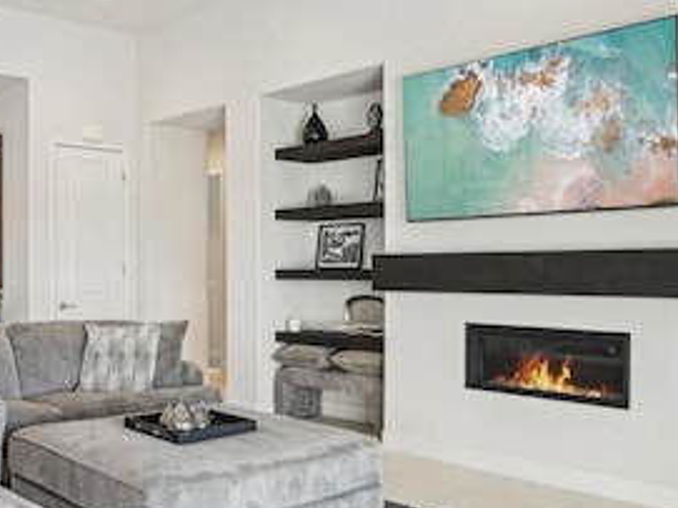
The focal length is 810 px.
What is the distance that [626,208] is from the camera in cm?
431

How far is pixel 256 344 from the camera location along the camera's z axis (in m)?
6.14

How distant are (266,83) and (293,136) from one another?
1.69 feet

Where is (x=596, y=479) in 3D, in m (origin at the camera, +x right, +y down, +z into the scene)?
(1.29, 1.16, 4.42)

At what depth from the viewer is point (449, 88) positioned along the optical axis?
4.93 metres

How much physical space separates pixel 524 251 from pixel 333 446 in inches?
73.0

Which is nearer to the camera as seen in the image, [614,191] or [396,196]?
[614,191]

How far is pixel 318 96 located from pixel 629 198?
8.59 feet

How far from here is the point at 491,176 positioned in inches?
188

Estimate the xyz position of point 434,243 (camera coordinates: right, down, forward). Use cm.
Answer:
(55, -6, 509)

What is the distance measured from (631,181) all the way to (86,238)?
4.52m

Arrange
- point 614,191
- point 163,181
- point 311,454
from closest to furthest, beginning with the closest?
point 311,454 → point 614,191 → point 163,181

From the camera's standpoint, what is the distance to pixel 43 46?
663cm

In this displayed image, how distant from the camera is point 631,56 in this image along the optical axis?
425cm

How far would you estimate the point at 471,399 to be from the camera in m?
4.91

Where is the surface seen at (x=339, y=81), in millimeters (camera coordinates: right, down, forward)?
(-29, -1205, 5750)

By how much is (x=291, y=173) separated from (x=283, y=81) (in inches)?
30.7

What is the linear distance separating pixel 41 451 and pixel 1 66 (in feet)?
14.0

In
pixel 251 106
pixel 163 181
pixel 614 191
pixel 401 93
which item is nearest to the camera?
pixel 614 191

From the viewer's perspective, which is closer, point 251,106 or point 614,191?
point 614,191

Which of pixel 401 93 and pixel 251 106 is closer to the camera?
pixel 401 93

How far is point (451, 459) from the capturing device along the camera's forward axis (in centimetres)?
497

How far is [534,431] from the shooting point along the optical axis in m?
4.66
